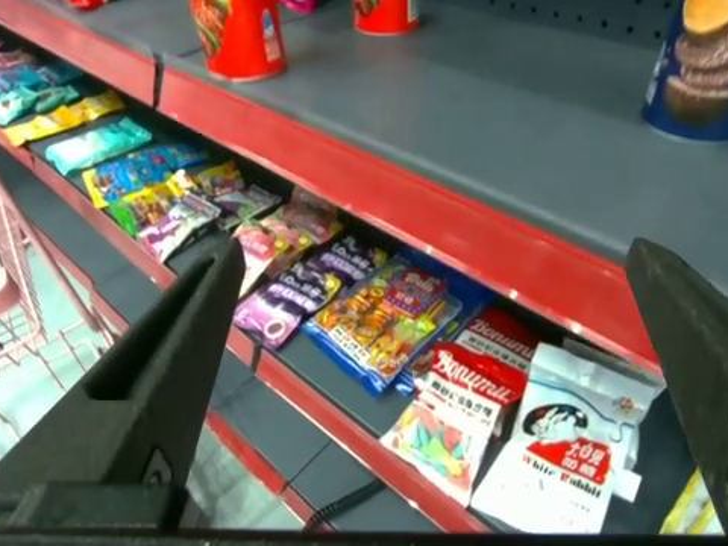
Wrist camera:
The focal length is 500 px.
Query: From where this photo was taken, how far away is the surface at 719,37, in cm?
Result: 27.2 centimetres
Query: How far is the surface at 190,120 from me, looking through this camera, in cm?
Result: 44.7 centimetres
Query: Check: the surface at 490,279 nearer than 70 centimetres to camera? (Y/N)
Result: Y
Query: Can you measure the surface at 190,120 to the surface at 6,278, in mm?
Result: 300 millimetres
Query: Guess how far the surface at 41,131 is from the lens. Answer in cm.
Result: 125.7 centimetres
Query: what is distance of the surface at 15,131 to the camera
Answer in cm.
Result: 126.4 centimetres
